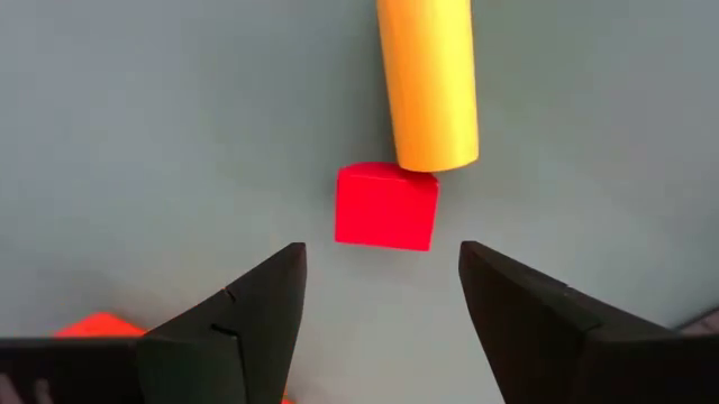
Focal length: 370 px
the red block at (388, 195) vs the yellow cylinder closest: The yellow cylinder.
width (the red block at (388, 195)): 1.5in.
